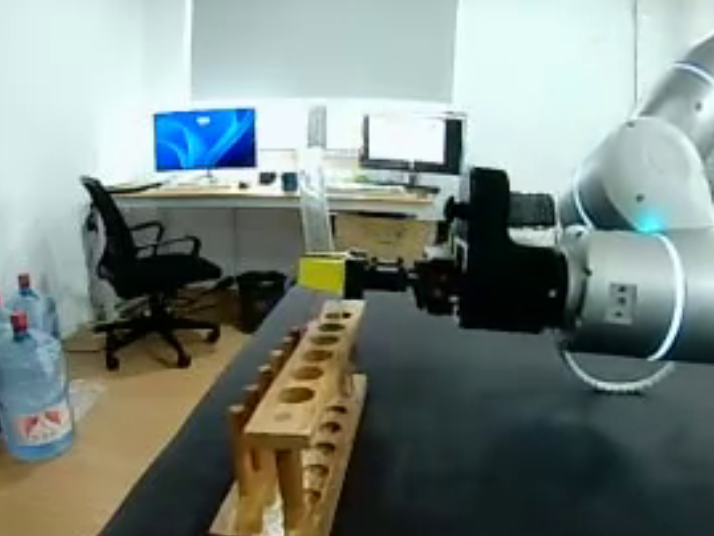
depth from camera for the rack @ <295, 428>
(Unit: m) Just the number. 0.274
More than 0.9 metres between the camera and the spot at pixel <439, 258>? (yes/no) no
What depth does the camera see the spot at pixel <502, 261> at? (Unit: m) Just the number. 0.378
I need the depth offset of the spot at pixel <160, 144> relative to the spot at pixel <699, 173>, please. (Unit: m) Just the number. 2.587
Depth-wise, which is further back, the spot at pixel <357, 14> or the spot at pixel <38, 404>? spot at pixel <357, 14>
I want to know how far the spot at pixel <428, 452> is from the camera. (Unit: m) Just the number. 0.412
